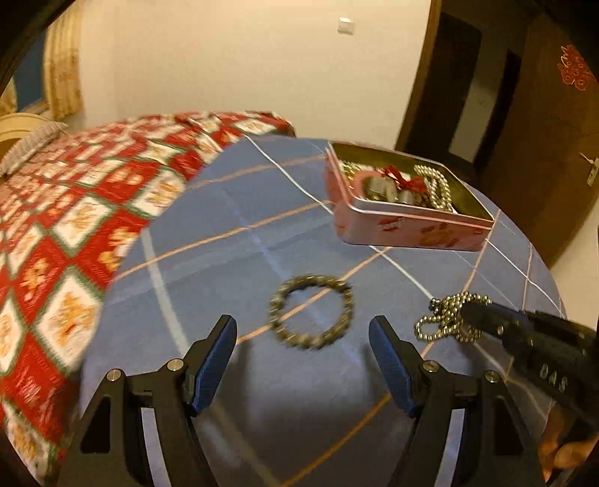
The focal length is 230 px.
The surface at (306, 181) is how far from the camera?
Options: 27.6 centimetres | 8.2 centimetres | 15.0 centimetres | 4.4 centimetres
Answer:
27.6 centimetres
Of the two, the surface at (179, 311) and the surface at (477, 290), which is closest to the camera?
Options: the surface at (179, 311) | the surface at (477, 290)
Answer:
the surface at (179, 311)
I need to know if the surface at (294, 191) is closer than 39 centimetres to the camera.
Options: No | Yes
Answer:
Yes
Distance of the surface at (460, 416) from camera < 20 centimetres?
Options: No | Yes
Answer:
Yes
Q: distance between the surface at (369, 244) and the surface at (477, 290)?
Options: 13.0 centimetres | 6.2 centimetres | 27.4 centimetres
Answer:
13.0 centimetres
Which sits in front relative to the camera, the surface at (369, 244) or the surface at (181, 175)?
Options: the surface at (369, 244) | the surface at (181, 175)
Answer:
the surface at (369, 244)
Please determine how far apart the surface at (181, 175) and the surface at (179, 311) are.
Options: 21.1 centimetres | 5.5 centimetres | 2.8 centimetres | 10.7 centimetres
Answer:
21.1 centimetres
